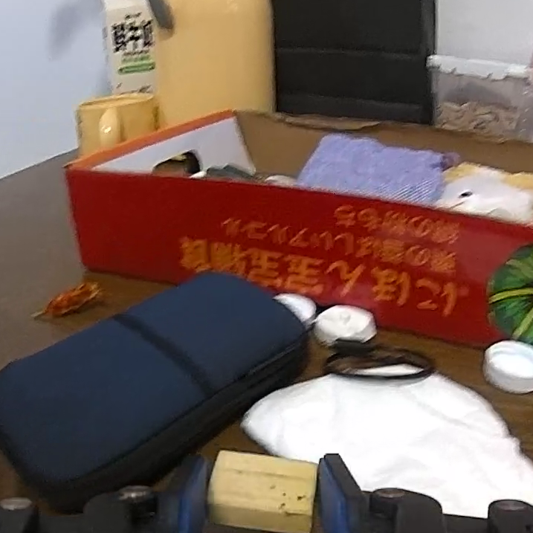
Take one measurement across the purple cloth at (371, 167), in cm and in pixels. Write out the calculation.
Real size ≈ 9.0 cm
Edge pixels: (309, 158), (442, 178)
Apparent size = √((442 - 309)² + (178 - 158)²) = 134 px
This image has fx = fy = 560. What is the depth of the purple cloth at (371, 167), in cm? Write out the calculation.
Distance from the camera = focal length × real size / apparent size = 560 × 9.0 / 134 = 37.6 cm
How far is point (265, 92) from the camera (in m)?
0.60
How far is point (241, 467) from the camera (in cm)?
14.5
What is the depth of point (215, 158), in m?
0.47
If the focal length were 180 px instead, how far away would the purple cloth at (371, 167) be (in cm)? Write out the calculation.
Distance from the camera = focal length × real size / apparent size = 180 × 9.0 / 134 = 12.1 cm
